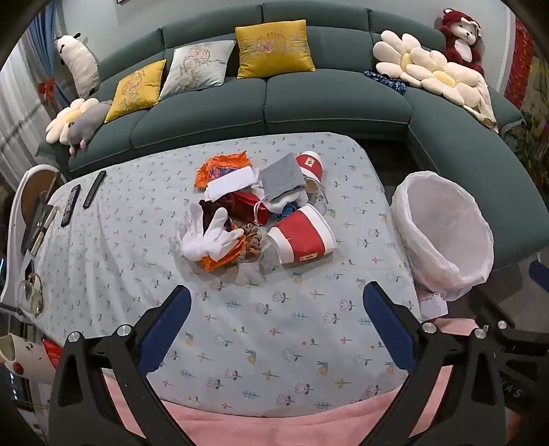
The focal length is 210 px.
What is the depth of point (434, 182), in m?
0.369
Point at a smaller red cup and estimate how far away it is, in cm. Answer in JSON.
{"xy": [310, 164], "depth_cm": 38.7}
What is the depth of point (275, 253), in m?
0.335
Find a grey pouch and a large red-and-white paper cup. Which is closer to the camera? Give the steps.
Grey pouch: pixel (281, 176), depth ≈ 36.2 cm
Large red-and-white paper cup: pixel (302, 236), depth ≈ 30.3 cm
Depths: 30.3 < 36.2
Closer to the camera: large red-and-white paper cup
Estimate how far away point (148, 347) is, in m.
0.064
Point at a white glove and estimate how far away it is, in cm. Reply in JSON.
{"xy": [213, 236], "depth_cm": 31.9}
